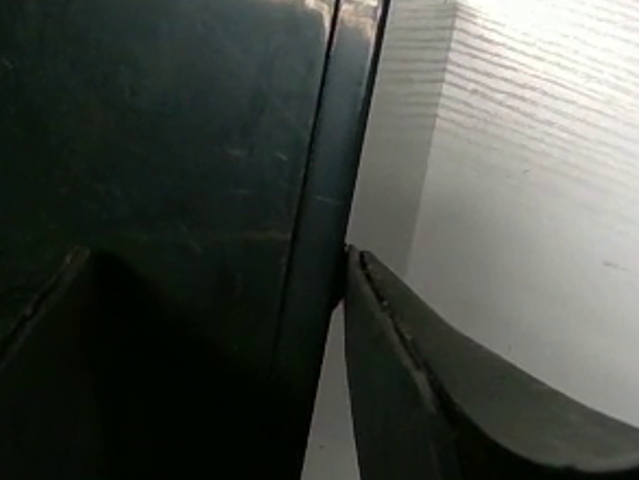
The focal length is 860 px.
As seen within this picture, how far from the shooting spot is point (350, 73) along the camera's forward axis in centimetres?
13.5

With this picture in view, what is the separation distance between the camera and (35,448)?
0.357 feet

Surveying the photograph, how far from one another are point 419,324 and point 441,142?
8.43 inches

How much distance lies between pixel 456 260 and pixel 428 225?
0.02 metres

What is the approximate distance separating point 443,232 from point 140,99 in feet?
0.64

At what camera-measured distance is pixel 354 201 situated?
140 millimetres

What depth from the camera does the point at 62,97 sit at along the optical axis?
0.14 metres

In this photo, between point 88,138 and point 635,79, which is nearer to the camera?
point 88,138

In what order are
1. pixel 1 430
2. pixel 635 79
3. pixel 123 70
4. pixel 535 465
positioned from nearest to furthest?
pixel 535 465 < pixel 1 430 < pixel 123 70 < pixel 635 79

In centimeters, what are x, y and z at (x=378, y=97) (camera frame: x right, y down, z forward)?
(1.0, -2.4, 14.3)

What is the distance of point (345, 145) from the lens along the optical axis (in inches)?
5.38

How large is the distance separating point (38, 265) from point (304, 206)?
0.164 ft

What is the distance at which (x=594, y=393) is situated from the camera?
0.32 metres

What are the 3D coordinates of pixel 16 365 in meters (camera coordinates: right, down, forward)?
(-0.035, 0.014, 0.098)

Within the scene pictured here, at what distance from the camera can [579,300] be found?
316 mm

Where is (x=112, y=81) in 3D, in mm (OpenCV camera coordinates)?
(-36, -27, 143)

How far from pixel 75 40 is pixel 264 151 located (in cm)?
3.9

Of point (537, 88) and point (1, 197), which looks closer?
point (1, 197)

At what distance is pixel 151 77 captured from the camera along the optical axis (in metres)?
0.14

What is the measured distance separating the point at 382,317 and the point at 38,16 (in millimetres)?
82

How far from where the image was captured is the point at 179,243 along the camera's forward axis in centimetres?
14.4

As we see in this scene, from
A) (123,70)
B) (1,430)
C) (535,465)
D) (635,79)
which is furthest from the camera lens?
(635,79)

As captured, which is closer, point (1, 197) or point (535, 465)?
point (535, 465)
